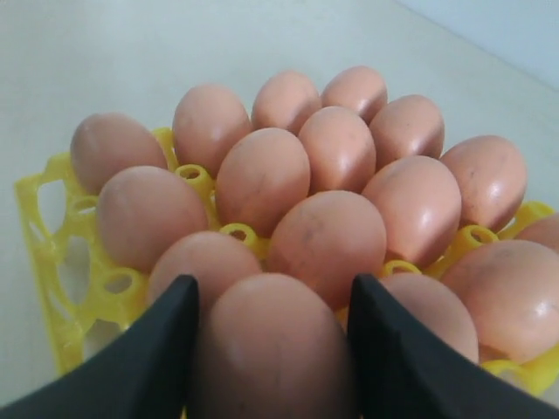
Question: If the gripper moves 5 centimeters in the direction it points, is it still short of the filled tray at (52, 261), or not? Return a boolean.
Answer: true

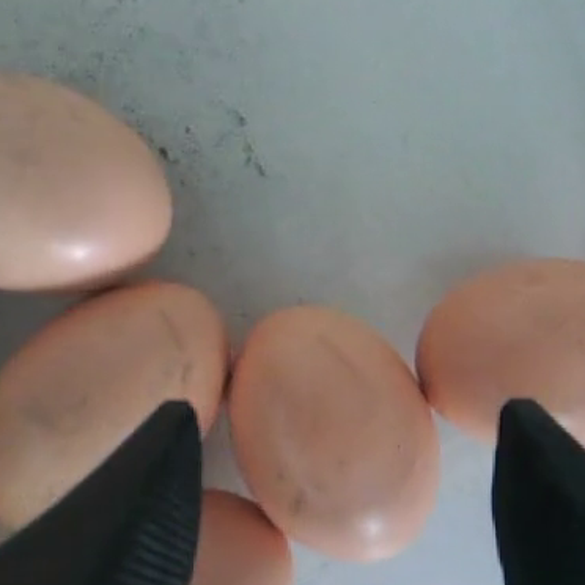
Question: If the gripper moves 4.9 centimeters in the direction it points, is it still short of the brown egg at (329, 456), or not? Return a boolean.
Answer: false

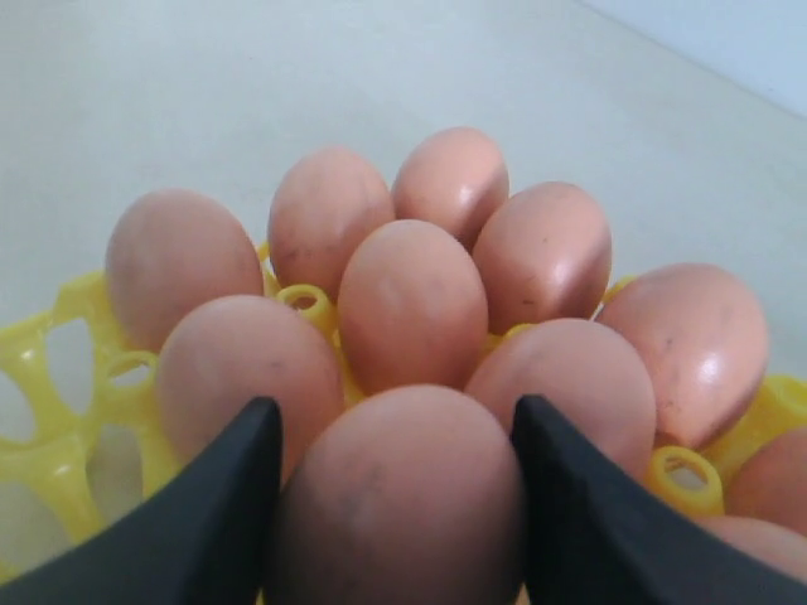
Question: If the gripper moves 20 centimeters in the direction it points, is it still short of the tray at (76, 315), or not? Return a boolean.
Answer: false

